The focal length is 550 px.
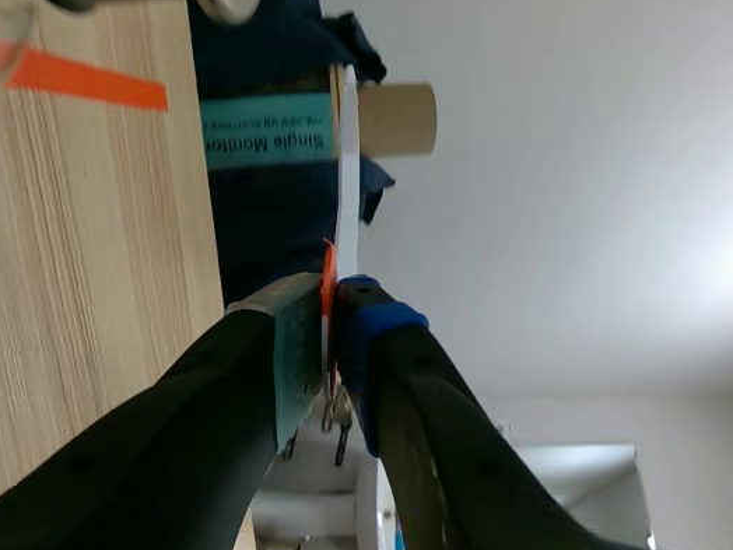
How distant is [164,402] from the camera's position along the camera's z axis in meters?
0.076

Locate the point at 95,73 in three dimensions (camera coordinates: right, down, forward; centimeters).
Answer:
(-16.0, -11.9, 32.6)

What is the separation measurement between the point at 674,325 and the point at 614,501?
1.019m

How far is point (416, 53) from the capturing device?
3.183 feet

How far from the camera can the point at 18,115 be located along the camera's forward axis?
0.264 metres

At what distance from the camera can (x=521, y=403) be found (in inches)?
92.63

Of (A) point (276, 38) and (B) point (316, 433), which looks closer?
(A) point (276, 38)

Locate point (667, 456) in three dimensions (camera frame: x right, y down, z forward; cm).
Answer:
(122.3, 73.8, 215.4)

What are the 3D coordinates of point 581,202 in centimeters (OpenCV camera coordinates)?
(50.3, -17.1, 126.5)

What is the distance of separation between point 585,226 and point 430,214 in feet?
1.265

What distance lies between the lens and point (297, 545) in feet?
7.004

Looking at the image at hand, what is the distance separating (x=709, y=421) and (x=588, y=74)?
182.9 cm

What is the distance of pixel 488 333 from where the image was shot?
73.32 inches

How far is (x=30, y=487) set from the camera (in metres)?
0.061

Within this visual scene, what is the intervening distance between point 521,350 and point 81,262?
5.952 ft

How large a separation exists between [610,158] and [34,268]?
1.131 m

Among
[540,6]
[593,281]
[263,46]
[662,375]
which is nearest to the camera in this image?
[263,46]

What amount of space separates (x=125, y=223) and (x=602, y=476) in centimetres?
254.9

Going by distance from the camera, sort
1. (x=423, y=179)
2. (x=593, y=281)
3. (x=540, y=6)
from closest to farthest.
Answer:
1. (x=540, y=6)
2. (x=423, y=179)
3. (x=593, y=281)

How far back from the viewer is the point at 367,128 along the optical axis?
58.5 cm

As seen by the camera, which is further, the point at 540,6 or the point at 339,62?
the point at 540,6

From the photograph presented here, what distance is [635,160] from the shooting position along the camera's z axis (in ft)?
3.736

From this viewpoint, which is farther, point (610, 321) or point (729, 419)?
point (729, 419)
